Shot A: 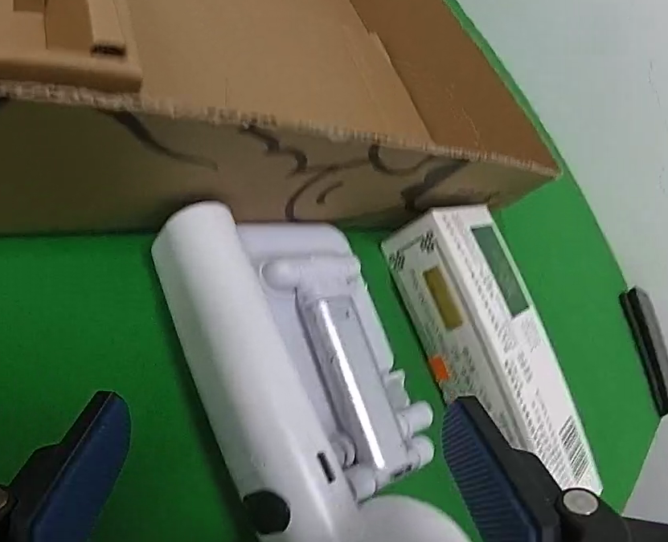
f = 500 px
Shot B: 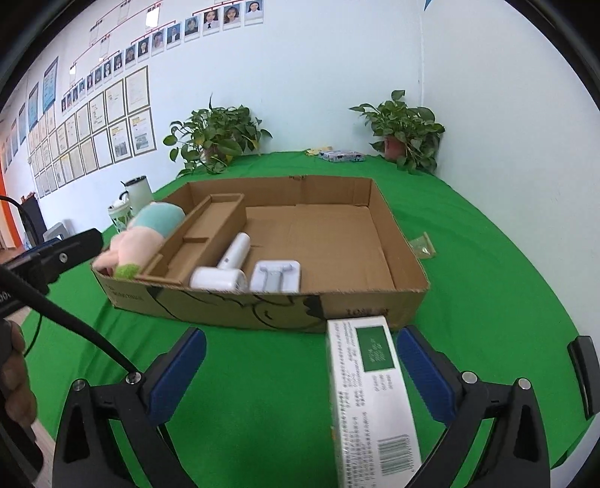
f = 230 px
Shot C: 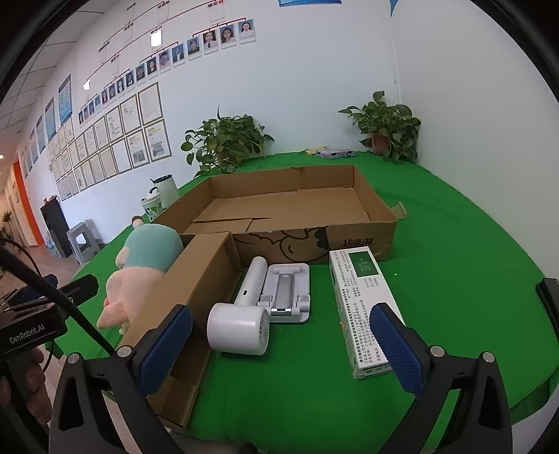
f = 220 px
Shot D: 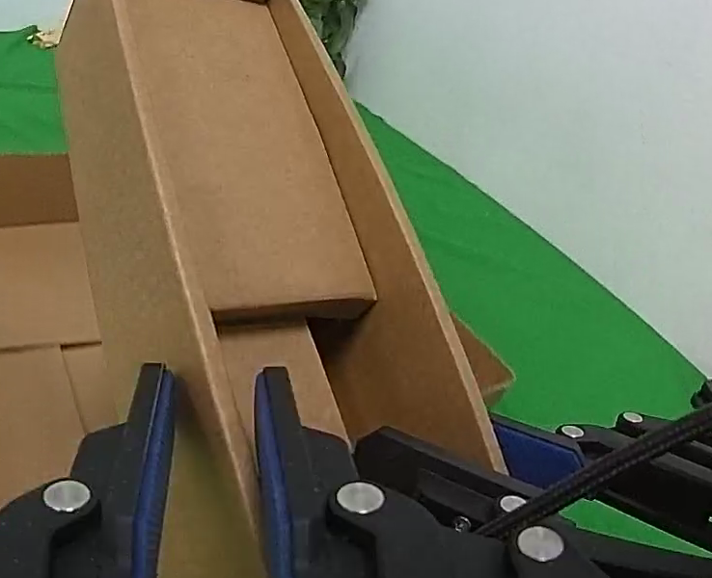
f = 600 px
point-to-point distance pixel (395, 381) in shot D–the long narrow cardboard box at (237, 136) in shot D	88 millimetres
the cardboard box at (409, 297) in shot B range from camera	213 millimetres
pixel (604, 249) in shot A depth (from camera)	590 millimetres
